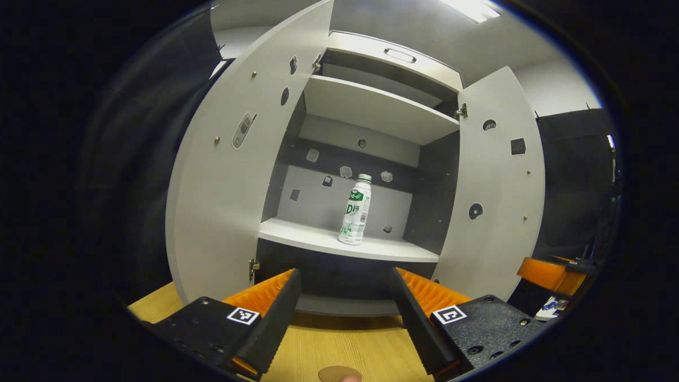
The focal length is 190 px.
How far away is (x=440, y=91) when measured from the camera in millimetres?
472

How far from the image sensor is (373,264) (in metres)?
0.61

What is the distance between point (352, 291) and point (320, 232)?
0.23 meters

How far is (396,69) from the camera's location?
1.425 feet

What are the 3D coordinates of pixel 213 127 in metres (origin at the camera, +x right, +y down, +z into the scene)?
(-0.119, -0.067, 0.131)

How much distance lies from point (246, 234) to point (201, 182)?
172 mm

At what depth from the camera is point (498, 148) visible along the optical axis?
0.27 meters

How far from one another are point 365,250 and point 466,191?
0.996ft

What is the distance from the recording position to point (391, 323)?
417mm

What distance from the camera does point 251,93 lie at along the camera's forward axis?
6.78 inches

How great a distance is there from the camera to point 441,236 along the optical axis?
0.44m

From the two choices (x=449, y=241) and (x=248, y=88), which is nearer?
(x=248, y=88)

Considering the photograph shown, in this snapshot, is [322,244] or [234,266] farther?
[322,244]

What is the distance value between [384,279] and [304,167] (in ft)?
1.80

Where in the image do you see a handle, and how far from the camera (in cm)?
(399, 55), 39.4 cm

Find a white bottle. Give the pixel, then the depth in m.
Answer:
[355,218], 0.444 m

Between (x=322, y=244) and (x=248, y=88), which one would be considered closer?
(x=248, y=88)

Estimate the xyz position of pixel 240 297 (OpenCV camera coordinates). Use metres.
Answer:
(-0.066, 0.078, 0.086)

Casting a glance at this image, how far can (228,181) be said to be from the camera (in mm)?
190
